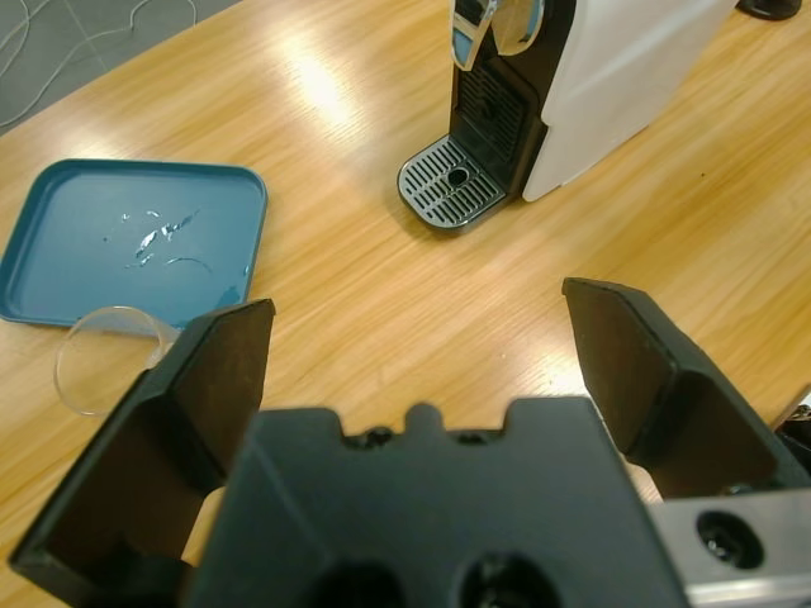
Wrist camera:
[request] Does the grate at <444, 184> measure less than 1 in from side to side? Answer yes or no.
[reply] No.
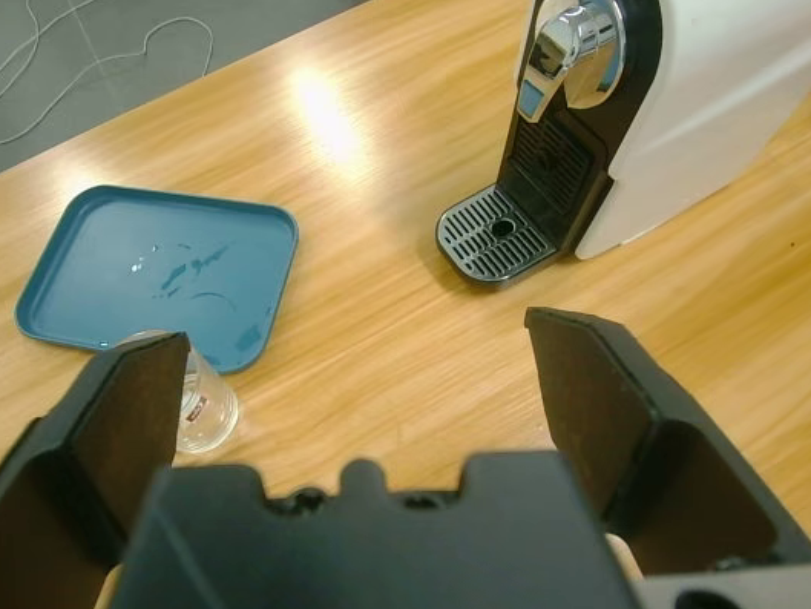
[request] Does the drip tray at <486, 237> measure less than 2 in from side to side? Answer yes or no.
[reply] No.
